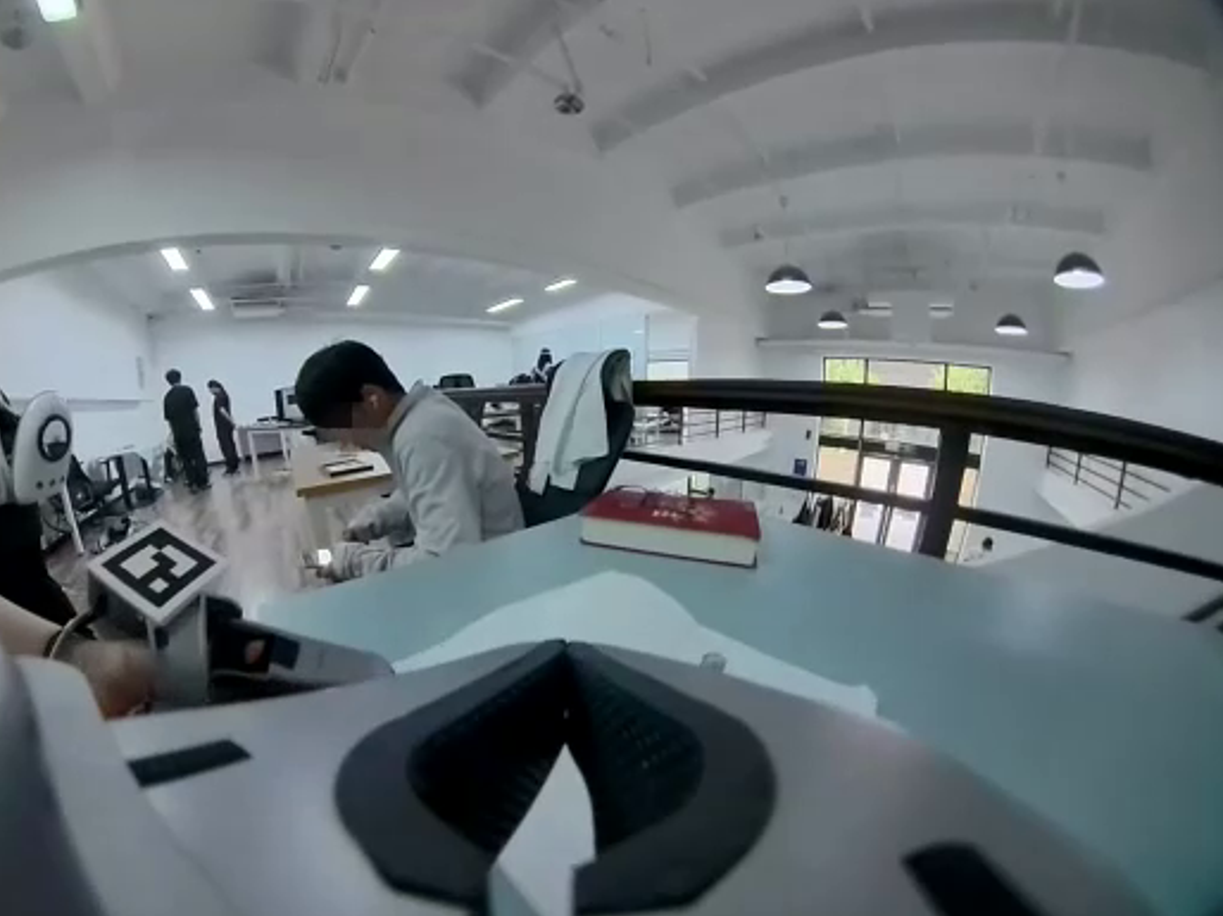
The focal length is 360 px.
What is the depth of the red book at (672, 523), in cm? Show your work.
Real size ~ 26.8 cm
Endpoints: (586, 511), (760, 537)
Size in pixels = sqrt((760 - 586)**2 + (537 - 511)**2) = 176 px
Distance = focal length * real size / size in pixels = 360 * 26.8 / 176 = 54.8 cm
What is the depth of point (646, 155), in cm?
320.4
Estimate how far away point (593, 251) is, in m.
3.48
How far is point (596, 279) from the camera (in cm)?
369.3
